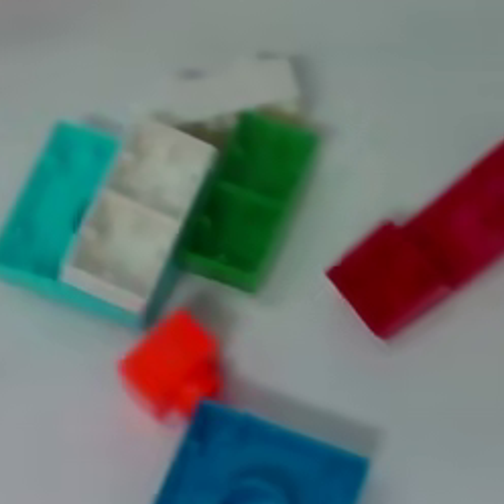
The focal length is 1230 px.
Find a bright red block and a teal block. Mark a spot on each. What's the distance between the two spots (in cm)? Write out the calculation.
Bright red block: at (169, 372), depth ≈ 21.1 cm
Teal block: at (29, 250), depth ≈ 22.3 cm
Difference across the image ≈ 3.4 cm
Depth difference = 22.3 − 21.1 = 1.2 cm
Total distance = √(difference across the image² + depth difference²) = √(3.4² + 1.2²) = 3.6 cm
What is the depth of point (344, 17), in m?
0.256
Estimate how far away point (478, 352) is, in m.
0.226
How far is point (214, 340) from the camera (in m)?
0.214
